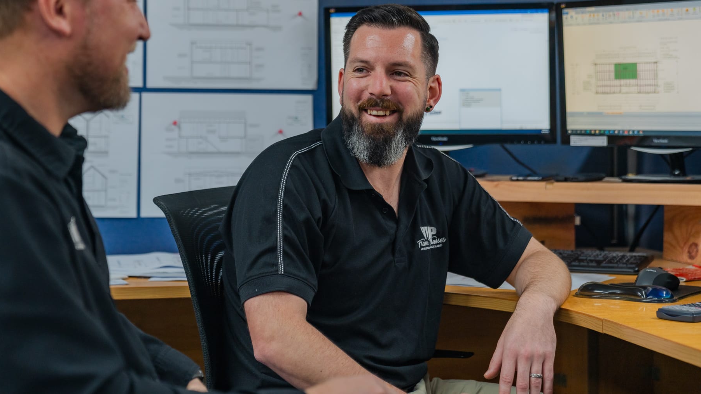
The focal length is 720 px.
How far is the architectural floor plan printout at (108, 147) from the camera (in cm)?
201.6
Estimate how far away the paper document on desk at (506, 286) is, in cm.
158.6
